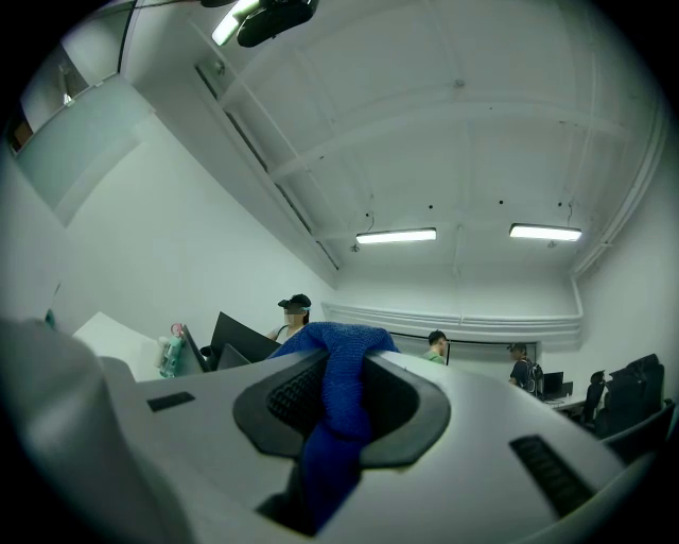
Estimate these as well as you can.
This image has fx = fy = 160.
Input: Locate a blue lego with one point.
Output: I can't tell, because I don't see any blue lego.
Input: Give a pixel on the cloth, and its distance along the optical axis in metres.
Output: (x=342, y=394), 0.09 m
